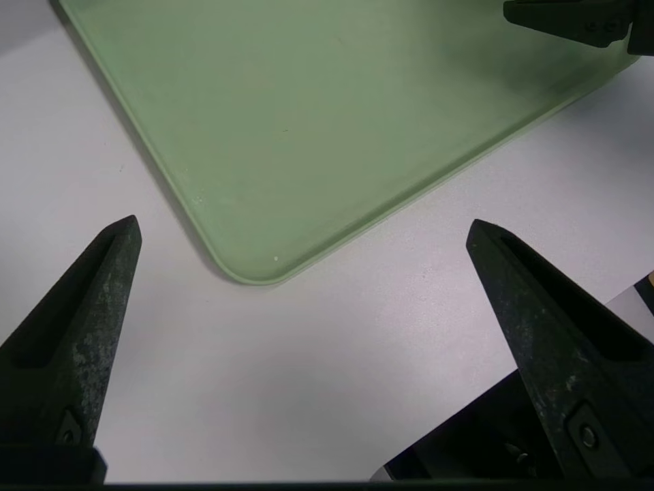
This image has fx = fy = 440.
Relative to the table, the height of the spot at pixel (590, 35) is 6.8 centimetres.
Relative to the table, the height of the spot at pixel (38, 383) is 21.8 centimetres.
